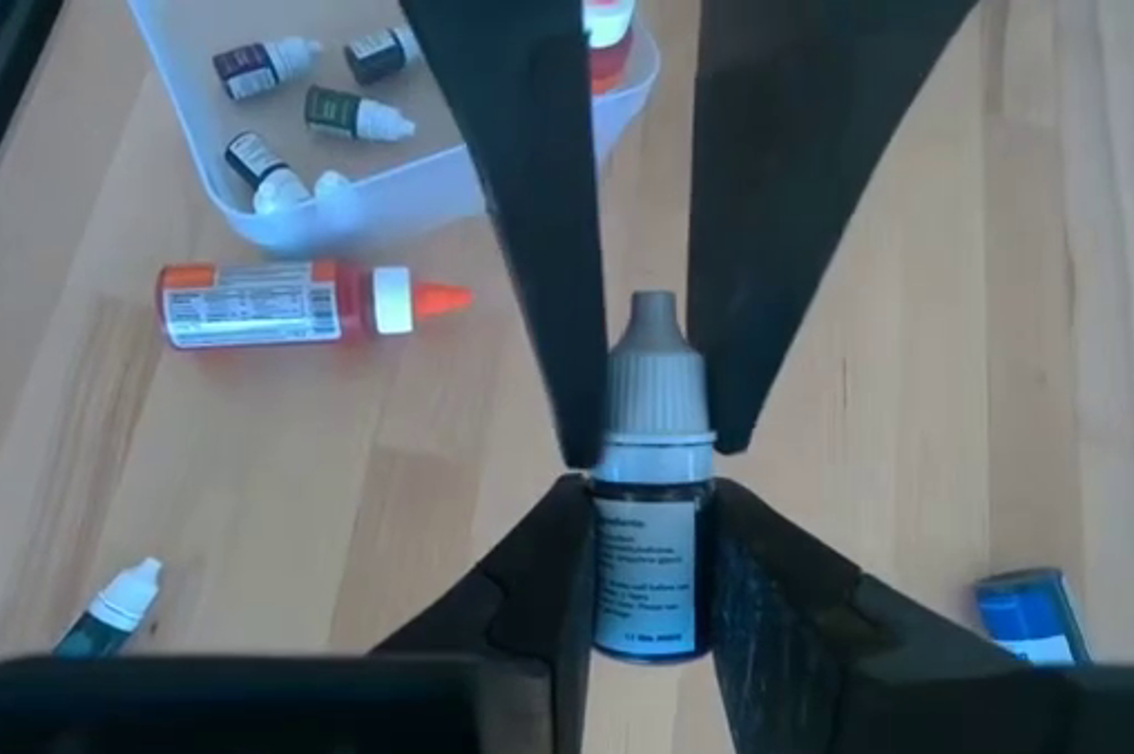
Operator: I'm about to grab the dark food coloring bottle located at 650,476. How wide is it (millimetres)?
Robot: 15
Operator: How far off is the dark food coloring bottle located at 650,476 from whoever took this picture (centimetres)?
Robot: 9.3
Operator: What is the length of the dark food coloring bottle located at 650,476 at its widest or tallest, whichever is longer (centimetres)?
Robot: 4.9
